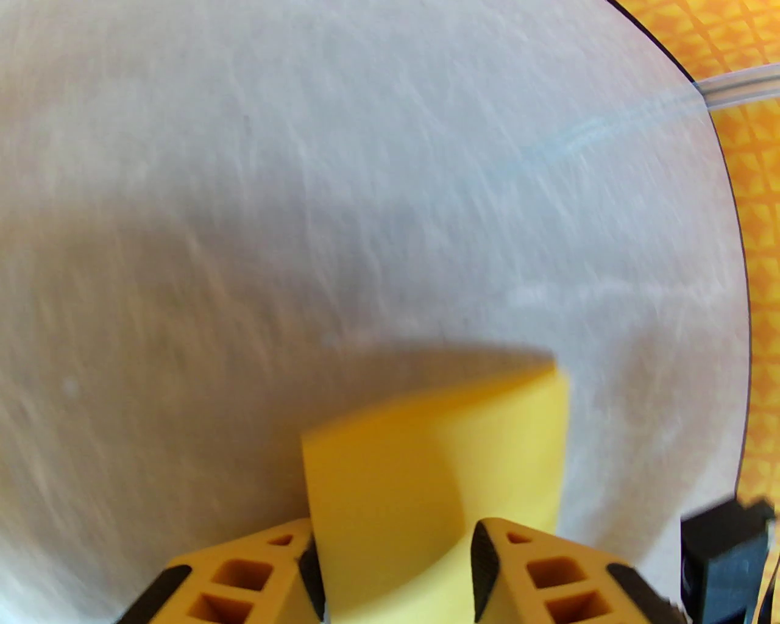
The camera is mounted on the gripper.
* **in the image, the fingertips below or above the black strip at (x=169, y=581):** Above.
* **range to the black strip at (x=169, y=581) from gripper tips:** 51 millimetres.
